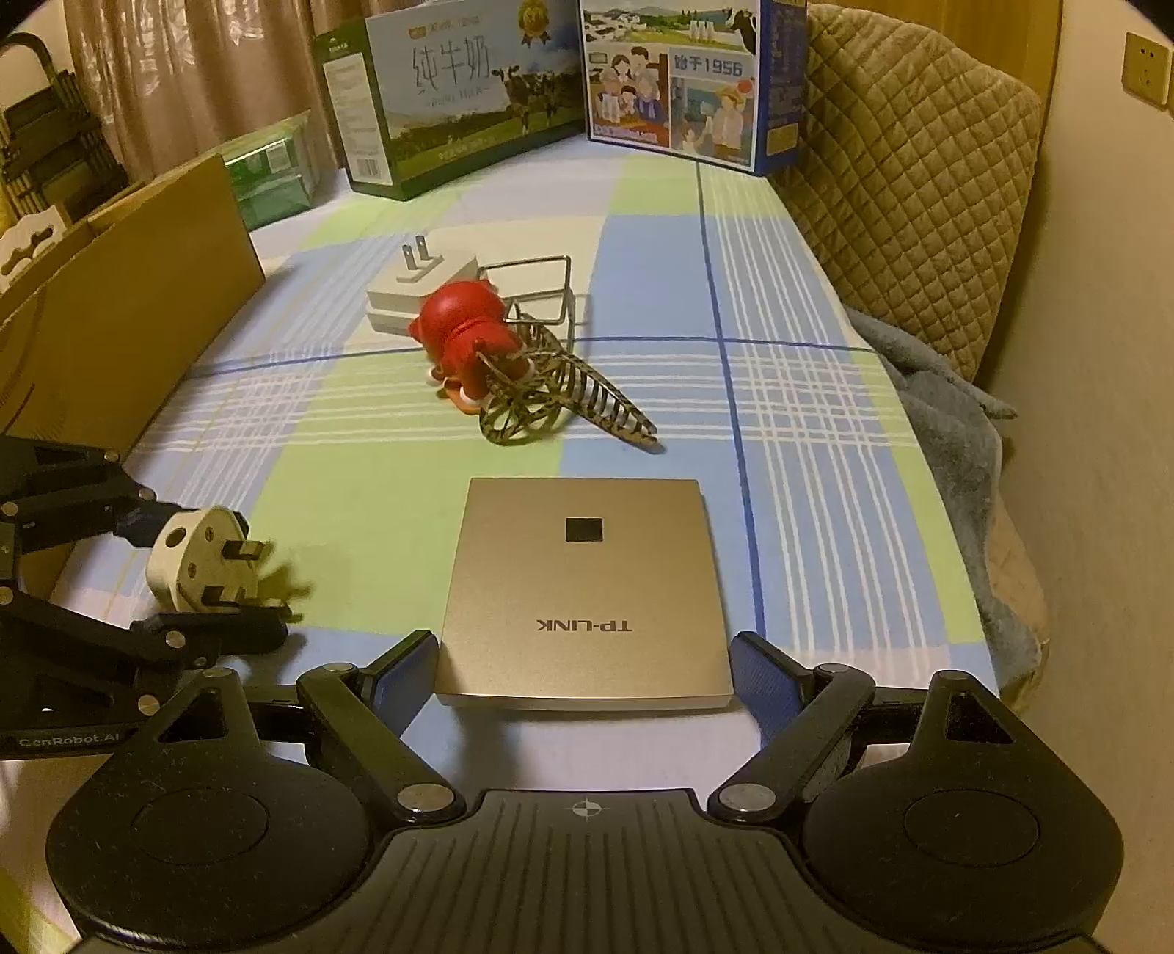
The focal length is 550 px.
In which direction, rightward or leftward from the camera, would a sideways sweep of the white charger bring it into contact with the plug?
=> leftward
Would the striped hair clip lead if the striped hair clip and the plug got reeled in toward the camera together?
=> no
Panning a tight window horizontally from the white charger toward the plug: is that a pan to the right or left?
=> left
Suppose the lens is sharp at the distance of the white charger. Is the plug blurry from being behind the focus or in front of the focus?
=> in front of the focus
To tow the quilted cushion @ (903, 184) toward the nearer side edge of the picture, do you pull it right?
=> yes
